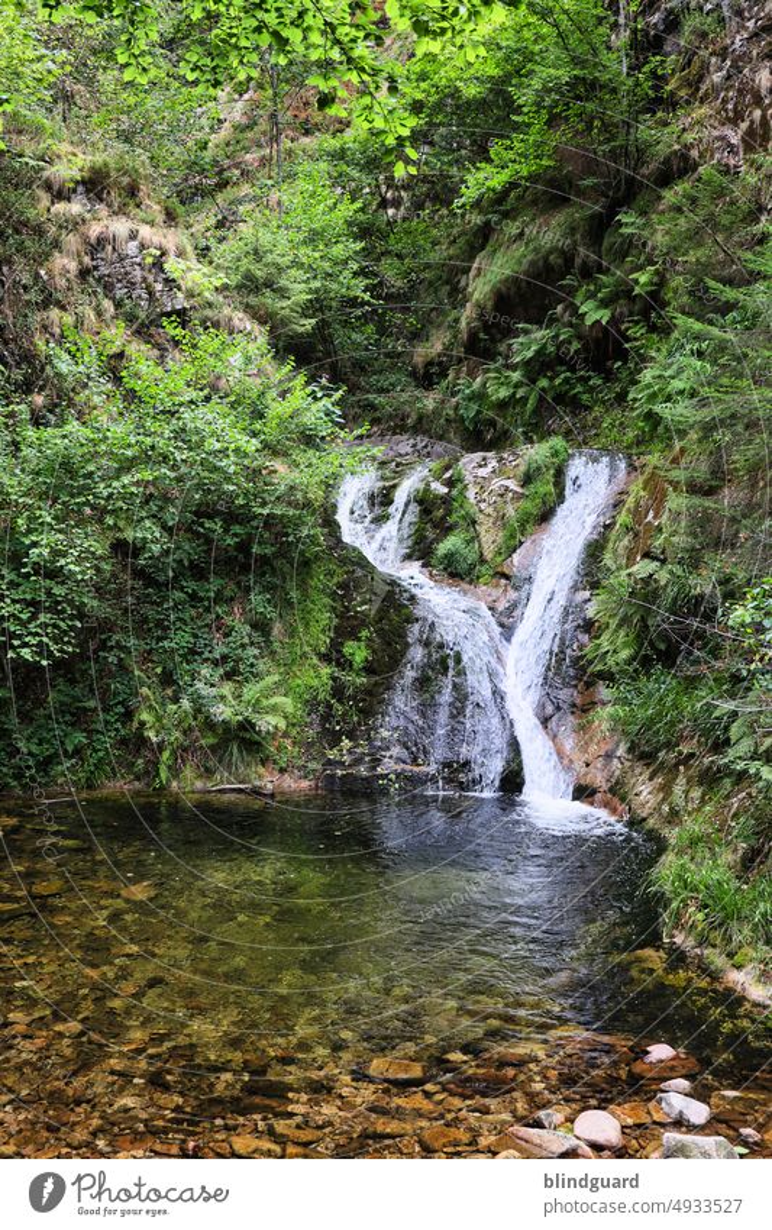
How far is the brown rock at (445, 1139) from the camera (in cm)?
313.9
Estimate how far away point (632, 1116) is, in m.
3.318
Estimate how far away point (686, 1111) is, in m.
3.282
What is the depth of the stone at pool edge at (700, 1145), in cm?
290.4
